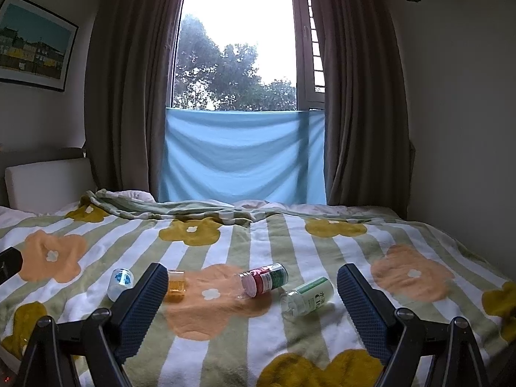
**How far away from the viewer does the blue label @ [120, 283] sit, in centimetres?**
approximately 37.9 centimetres

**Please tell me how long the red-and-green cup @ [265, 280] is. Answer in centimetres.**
approximately 10.4 centimetres

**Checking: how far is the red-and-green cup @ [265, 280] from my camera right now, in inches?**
approximately 18.1 inches

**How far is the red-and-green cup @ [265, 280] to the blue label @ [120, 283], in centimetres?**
approximately 30.0 centimetres

